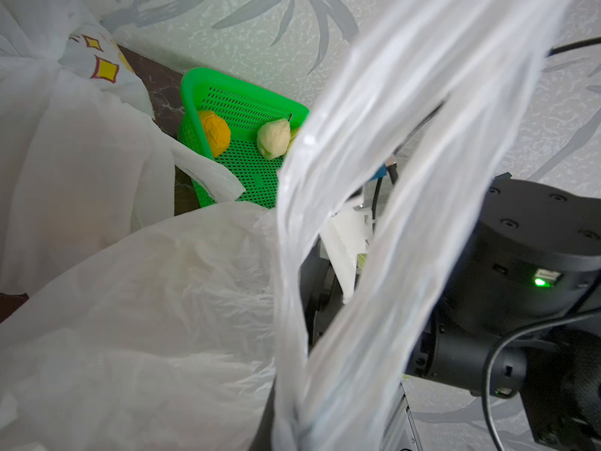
1. Checking: how far is the point at (x=556, y=390) from my camera right now (cm)?
13.7 cm.
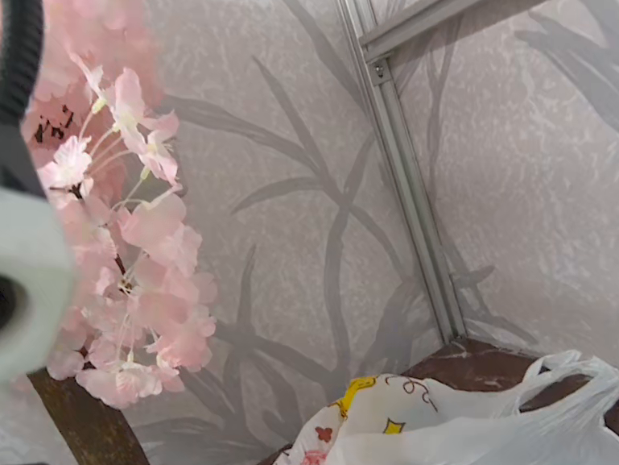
2. Checking: how far is the point at (x=583, y=375) from my camera right now (cm)?
53.9 cm.
